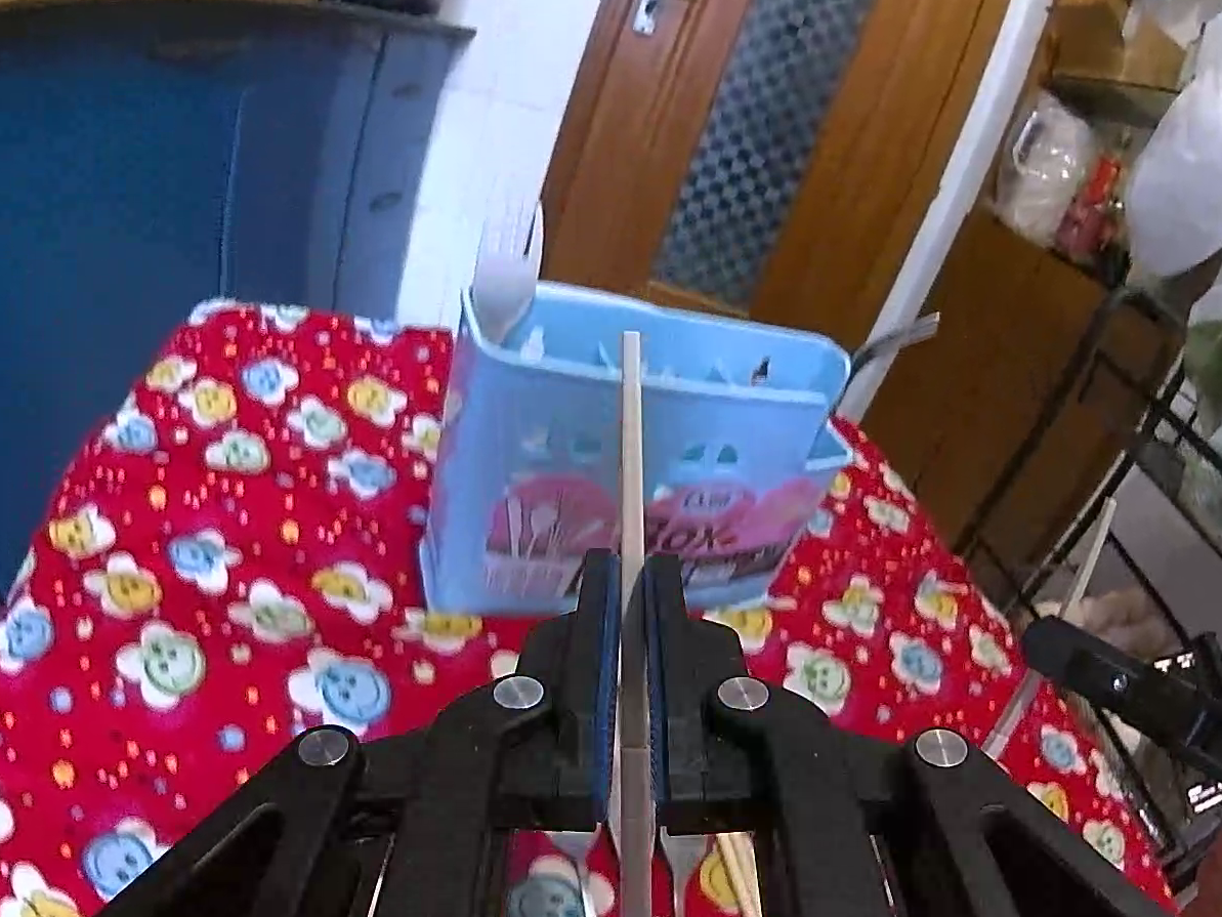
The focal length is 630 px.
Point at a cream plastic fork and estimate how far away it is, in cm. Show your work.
Pixel: (510, 240)
Opposite edges: (476, 264), (538, 277)
Span in the image = sqrt((538 - 476)**2 + (277 - 264)**2) = 63 px
True span ~ 2.5 cm
Distance = focal length * true span / span in the image = 630 * 2.5 / 63 = 25.0 cm
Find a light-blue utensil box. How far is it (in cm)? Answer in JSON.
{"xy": [744, 453], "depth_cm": 25.9}
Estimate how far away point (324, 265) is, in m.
1.02
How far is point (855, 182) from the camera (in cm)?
135.4
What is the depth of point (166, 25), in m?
0.39
